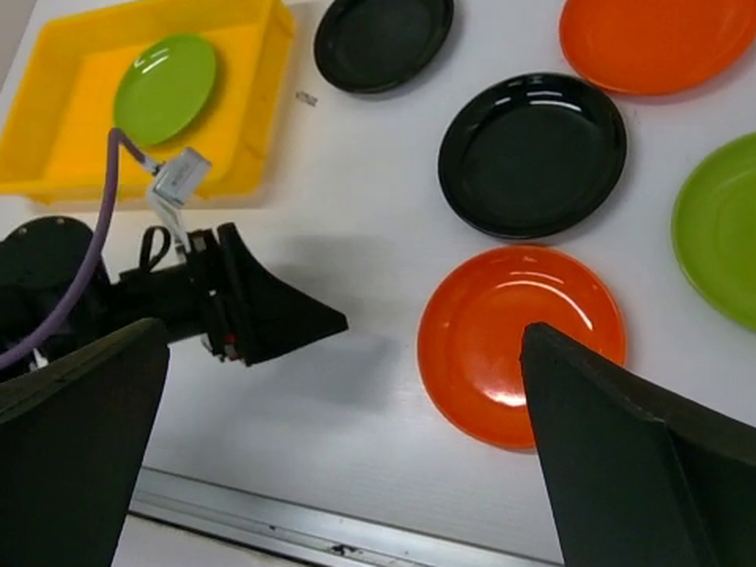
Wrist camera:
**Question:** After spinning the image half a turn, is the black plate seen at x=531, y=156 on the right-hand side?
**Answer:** no

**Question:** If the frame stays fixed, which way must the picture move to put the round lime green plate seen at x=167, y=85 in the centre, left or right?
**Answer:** right

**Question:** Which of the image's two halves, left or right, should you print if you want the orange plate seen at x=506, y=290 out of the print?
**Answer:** left

